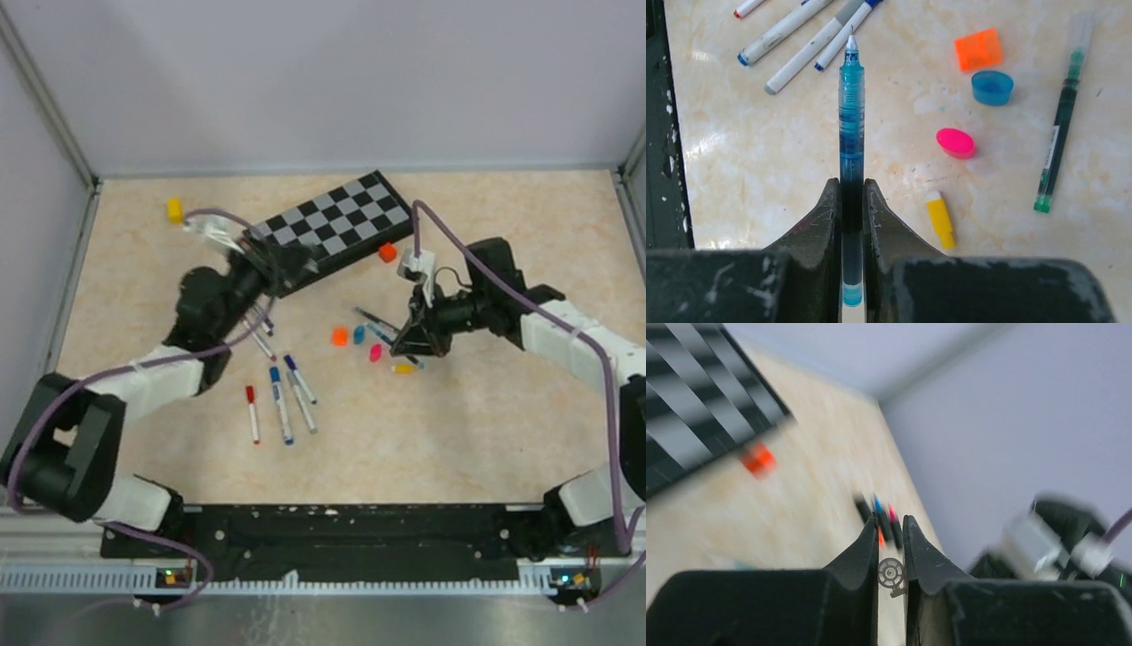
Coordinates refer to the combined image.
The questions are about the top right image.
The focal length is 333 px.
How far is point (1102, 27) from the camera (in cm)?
23.0
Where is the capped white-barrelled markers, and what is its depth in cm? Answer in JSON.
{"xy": [796, 20], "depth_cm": 30.5}
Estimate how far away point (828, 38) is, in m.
0.29
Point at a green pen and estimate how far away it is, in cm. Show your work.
Pixel: (1060, 135)
Edge pixels: (1044, 211), (1085, 12)
Apparent size = √((1085 - 1044)² + (211 - 12)²) = 203 px
True size ≈ 14.5 cm
Distance from the camera = focal length · true size / apparent size = 333 · 14.5 / 203 = 23.8 cm
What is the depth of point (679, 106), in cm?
35.1
